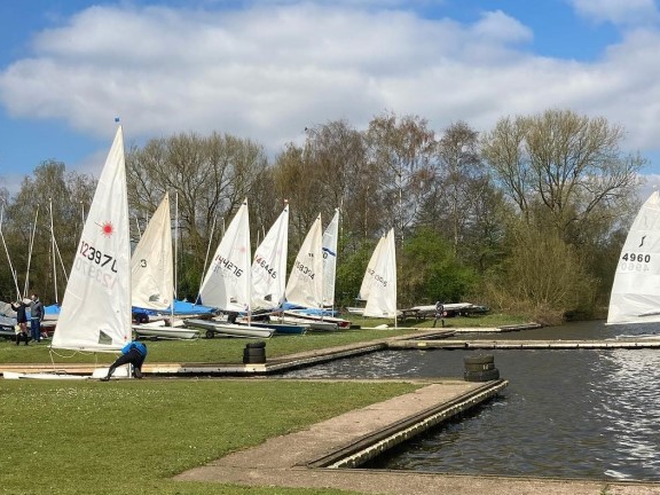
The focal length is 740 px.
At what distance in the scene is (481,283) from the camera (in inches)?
2502

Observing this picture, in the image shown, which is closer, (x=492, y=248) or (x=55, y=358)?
(x=55, y=358)

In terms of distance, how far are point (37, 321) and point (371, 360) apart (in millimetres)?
14949

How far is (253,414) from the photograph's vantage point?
1450 centimetres

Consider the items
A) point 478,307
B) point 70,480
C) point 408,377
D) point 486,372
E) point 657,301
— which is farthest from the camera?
point 478,307

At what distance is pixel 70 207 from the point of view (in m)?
67.0

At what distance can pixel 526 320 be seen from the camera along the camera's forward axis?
56.6 metres

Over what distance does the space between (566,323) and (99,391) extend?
4740cm

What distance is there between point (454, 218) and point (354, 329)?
2504 cm

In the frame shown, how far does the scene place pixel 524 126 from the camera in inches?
2491

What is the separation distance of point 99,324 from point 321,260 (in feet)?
78.5

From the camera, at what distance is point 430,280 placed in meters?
63.4

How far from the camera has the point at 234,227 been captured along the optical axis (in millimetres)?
36093

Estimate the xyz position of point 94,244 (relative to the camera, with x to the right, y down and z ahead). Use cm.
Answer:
(-624, -8, 1990)

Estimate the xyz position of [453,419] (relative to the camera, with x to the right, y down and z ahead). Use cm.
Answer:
(276, 386, 1656)

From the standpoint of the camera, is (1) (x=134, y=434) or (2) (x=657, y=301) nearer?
(1) (x=134, y=434)

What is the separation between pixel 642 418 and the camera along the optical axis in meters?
16.4

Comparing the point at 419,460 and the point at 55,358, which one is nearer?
the point at 419,460

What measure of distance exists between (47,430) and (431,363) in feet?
62.2

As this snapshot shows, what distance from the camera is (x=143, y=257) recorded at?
34.4 meters

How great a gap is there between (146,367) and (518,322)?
37.6 meters

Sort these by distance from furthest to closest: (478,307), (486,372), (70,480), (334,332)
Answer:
1. (478,307)
2. (334,332)
3. (486,372)
4. (70,480)

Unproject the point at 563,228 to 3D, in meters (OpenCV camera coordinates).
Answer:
(19.57, -1.59, 61.78)
